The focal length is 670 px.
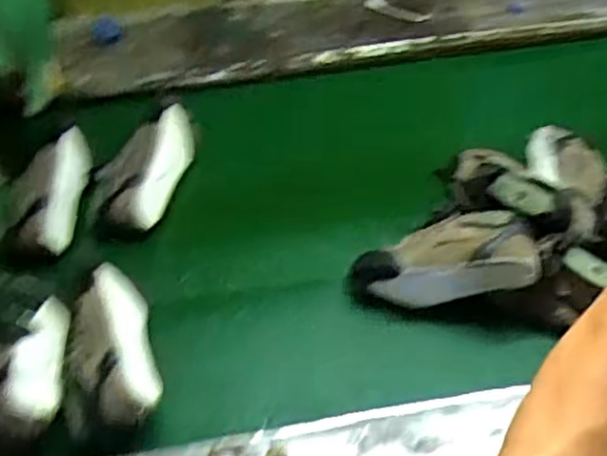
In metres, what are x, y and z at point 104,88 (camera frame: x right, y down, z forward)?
(-0.423, -0.297, 1.447)

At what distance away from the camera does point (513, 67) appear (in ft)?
4.340

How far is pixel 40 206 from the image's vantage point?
1.078 m

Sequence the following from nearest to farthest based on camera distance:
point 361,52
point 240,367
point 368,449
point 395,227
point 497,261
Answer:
point 368,449, point 497,261, point 240,367, point 395,227, point 361,52

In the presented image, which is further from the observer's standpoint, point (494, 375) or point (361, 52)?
point (361, 52)

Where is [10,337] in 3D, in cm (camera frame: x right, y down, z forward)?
(-35.8, 13.3, 83.5)

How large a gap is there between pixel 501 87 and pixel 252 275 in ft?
2.184

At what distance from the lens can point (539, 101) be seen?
4.573 feet

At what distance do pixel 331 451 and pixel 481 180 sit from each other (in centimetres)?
45.1

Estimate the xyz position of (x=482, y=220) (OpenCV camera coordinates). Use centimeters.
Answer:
(25.4, -1.0, 94.2)

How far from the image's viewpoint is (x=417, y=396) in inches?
39.14

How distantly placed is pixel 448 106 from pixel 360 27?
286 mm

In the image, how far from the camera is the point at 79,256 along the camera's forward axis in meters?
1.090

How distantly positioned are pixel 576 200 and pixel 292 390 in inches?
19.73

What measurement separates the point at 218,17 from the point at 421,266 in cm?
74.7

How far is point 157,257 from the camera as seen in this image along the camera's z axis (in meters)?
1.071

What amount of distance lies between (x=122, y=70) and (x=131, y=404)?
0.823 m

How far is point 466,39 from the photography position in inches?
52.17

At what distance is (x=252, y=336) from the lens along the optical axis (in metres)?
0.984

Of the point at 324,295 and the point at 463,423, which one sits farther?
the point at 324,295

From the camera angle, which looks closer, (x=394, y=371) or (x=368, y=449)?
(x=368, y=449)

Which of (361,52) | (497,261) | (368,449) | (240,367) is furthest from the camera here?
(361,52)

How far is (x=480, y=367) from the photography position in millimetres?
976
